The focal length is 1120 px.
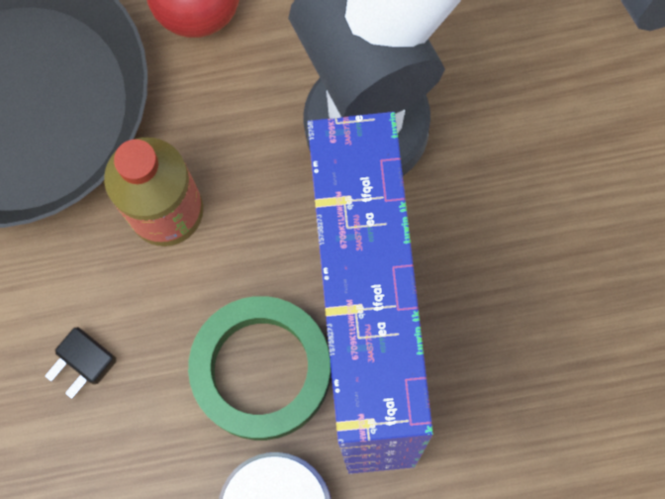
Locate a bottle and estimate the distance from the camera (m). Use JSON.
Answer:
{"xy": [153, 191], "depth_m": 0.821}

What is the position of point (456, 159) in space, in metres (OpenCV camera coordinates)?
(0.103, -0.074, 0.929)

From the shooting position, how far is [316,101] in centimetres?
90.9

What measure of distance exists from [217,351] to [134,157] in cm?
17.7

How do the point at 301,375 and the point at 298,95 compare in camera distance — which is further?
the point at 298,95

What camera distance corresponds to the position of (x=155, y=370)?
89.2cm

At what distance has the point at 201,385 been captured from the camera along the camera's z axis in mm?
863

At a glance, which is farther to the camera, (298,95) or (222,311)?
(298,95)

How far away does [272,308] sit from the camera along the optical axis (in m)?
0.877

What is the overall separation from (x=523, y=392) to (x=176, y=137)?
1.166ft

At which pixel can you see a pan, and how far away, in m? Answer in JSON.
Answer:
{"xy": [2, 104], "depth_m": 0.951}

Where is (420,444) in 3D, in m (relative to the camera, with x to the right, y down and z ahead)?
(0.052, 0.115, 0.659)

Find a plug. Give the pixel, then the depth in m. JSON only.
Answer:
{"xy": [82, 359], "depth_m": 0.878}

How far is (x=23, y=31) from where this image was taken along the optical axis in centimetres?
96.8

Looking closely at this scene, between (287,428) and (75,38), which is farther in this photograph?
(75,38)

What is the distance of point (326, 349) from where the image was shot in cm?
86.7

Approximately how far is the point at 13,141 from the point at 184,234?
174 mm

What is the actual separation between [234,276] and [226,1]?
0.226 meters

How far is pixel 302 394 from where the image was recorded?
859 mm

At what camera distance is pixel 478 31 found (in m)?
0.957
